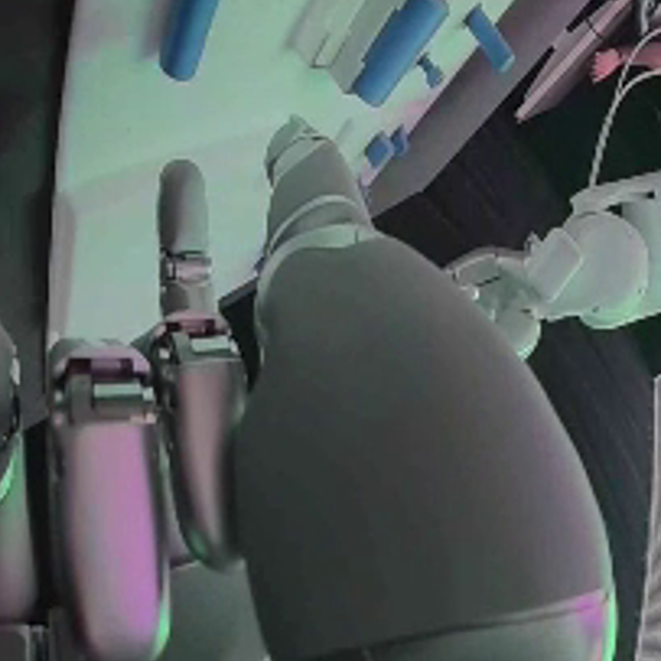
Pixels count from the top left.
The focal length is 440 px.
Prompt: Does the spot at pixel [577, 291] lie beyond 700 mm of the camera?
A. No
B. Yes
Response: A.

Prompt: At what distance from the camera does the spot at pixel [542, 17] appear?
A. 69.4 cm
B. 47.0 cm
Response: B.

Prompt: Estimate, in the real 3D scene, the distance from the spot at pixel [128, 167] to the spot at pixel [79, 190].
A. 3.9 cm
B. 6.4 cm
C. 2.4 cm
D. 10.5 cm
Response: C.

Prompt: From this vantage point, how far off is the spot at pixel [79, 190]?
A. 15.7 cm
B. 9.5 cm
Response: A.

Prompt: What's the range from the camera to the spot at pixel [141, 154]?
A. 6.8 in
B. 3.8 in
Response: A.

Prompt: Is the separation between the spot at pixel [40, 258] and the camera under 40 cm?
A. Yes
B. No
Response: A.

